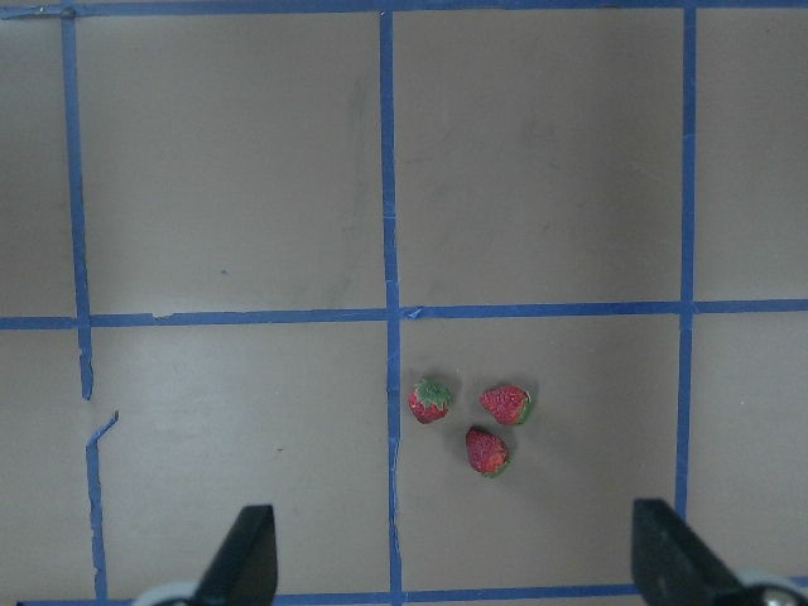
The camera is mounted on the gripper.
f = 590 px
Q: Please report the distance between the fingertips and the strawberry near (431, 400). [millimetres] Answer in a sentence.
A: I estimate 287 mm.
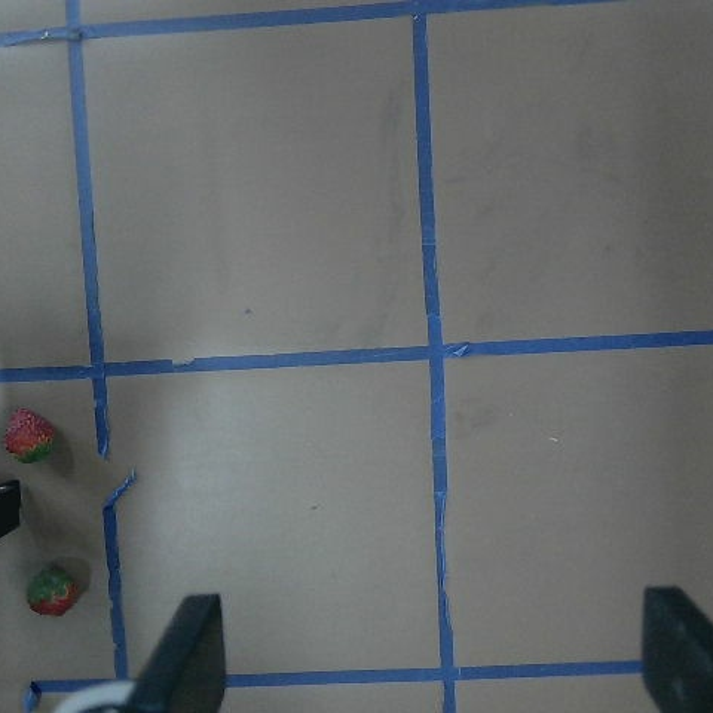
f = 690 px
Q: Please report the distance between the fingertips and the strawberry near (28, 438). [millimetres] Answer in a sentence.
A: I estimate 417 mm.
